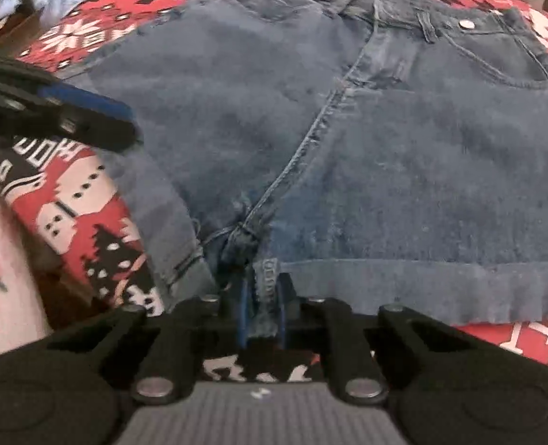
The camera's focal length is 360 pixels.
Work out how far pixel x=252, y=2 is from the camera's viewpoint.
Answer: The depth is 0.350 metres.
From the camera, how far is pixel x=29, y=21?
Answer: I'd estimate 0.965 metres.
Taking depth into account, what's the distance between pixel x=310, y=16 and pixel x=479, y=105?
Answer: Close to 0.191 metres.
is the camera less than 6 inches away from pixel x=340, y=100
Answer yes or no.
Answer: No.
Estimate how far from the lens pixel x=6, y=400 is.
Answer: Close to 0.043 metres.
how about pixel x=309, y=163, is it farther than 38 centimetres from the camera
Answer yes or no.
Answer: No.
